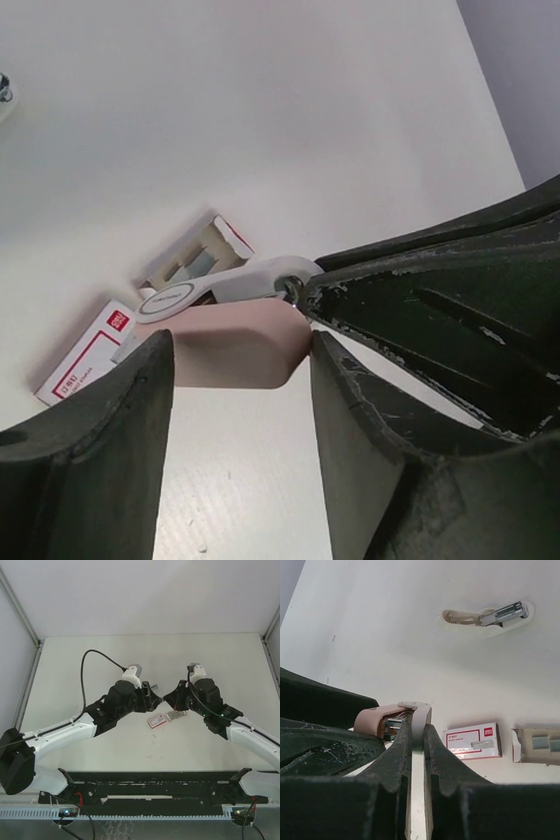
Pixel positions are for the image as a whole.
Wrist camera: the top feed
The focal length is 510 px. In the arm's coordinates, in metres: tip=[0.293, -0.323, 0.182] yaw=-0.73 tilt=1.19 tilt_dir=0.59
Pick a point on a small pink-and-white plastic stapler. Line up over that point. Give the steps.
Small pink-and-white plastic stapler: at (227, 344)
Going straight down, the gripper lands at: (240, 342)
Gap right in the image ≈ -0.008 m
Gap up in the image ≈ -0.002 m
Image right, in the arm's axes = (cos(yaw), sin(yaw)) = (cos(-0.73), sin(-0.73)) = (0.745, -0.667)
Image up, in the arm's axes = (-sin(yaw), cos(yaw)) = (0.667, 0.745)
Move = gap right × image right + gap up × image up = -0.008 × (0.745, -0.667) + (-0.002) × (0.667, 0.745) = (-0.007, 0.004) m
Target = tip + move = (0.293, -0.323) + (-0.007, 0.004) = (0.286, -0.319) m
Length of the move = √((-0.007)² + 0.004²) = 0.008 m
Lined up already (within 0.02 m)? 0.008 < 0.02, so yes
